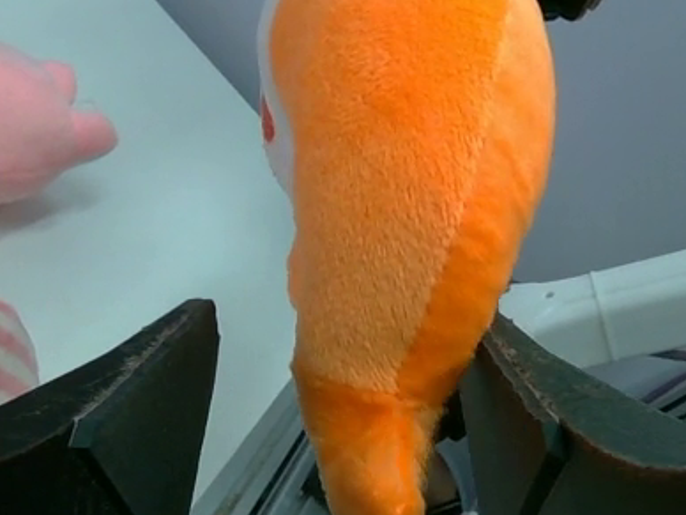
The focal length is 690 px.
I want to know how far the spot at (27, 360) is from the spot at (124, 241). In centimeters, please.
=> 19.5 centimeters
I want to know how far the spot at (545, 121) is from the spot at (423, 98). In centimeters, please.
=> 2.3 centimeters
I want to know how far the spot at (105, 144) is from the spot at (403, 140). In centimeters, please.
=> 36.7 centimeters
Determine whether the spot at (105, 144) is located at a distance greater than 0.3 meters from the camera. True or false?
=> true
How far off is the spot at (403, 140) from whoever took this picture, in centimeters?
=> 10.9 centimeters
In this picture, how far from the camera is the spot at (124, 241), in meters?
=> 0.497 meters
